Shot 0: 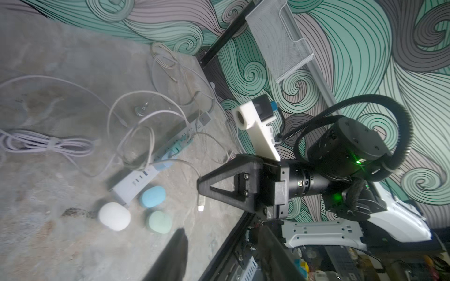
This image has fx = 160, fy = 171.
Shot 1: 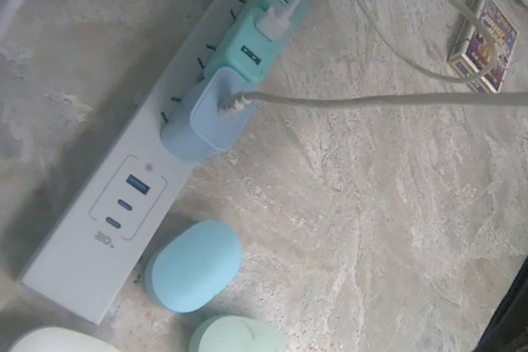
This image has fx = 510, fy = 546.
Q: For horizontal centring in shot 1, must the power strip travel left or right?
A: Right
